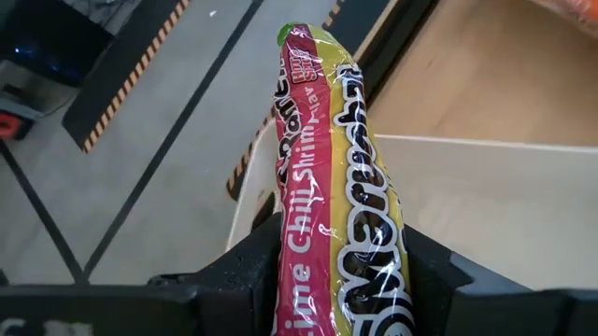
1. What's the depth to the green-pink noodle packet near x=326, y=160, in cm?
Roughly 8.1 cm.
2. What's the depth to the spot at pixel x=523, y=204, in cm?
Roughly 16.9 cm.
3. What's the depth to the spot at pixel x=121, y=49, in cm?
Roughly 193.3 cm.
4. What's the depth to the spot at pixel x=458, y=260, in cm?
Roughly 6.9 cm.
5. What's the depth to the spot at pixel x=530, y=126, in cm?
Roughly 17.8 cm.
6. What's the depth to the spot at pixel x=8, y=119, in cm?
Roughly 211.4 cm.
